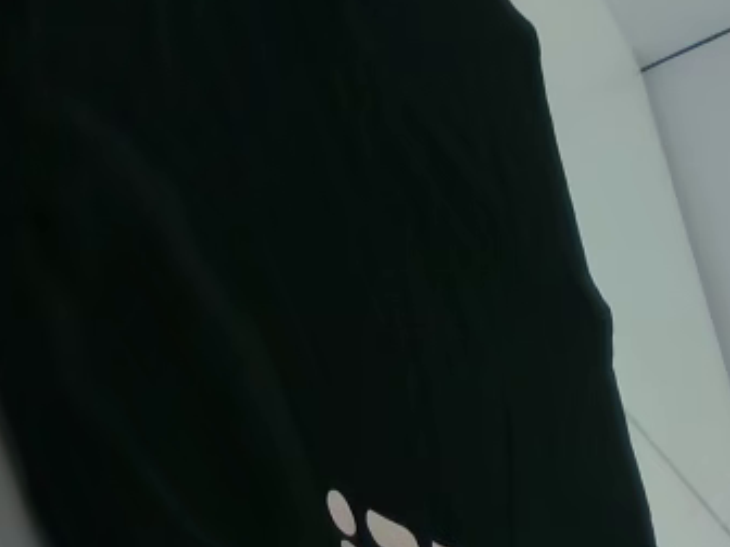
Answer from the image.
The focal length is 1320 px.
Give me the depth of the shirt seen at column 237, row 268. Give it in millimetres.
350 millimetres, roughly.

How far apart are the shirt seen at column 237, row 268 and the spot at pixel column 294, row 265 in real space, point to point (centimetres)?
Looks like 3.8 centimetres.

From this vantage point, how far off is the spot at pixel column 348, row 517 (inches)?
Approximately 14.0 inches.

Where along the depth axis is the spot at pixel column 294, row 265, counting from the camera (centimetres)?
38.6 centimetres or so.

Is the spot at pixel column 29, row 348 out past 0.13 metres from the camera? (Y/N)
Y.

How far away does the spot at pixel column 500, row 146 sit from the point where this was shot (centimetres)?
It's about 65.7 centimetres away.

